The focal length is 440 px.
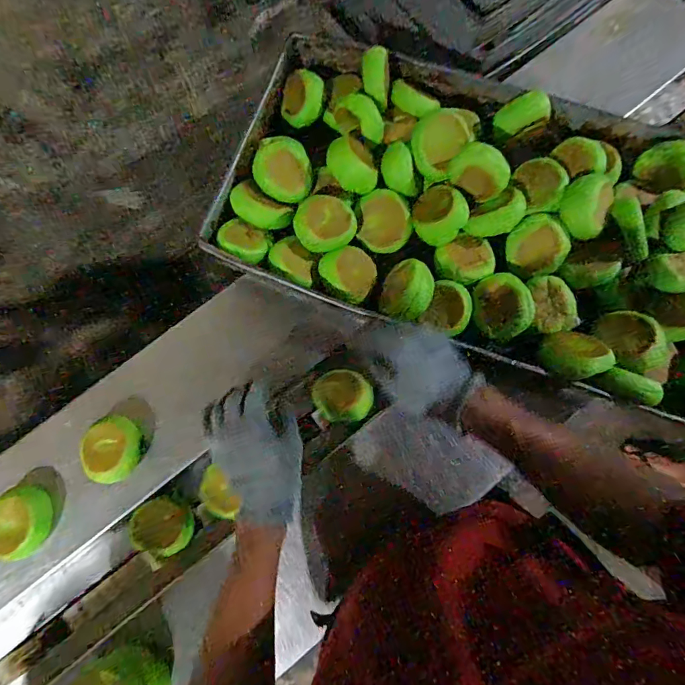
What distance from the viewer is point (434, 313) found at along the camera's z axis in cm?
56.8

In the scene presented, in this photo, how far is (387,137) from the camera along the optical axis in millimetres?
595

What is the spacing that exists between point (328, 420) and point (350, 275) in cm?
19.7

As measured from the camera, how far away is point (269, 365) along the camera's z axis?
604 millimetres

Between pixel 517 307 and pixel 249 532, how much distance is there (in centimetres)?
44.9

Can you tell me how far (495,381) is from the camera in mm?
540

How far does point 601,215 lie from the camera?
0.549 metres

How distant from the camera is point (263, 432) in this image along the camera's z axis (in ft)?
1.966

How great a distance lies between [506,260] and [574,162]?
0.487 feet

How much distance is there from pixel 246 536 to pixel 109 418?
0.234 meters

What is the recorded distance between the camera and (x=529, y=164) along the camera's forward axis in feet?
1.963

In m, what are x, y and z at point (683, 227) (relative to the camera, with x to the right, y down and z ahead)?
(0.438, -0.147, 0.563)

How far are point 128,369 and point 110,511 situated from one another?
203mm

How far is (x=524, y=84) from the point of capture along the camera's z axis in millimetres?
950

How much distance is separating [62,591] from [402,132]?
30.02 inches

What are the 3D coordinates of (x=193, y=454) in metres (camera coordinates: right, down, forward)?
(-0.199, 0.149, 0.584)

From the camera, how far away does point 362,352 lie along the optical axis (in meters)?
0.589

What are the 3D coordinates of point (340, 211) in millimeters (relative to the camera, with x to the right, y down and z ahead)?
(-3, -170, 568)
